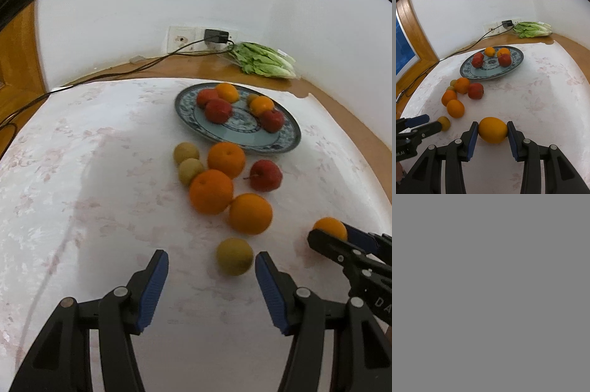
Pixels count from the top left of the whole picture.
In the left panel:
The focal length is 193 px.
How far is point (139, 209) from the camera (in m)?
0.152
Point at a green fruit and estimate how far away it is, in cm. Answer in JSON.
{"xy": [235, 256], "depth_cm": 12.4}
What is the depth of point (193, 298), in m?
0.123
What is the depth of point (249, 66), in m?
0.399
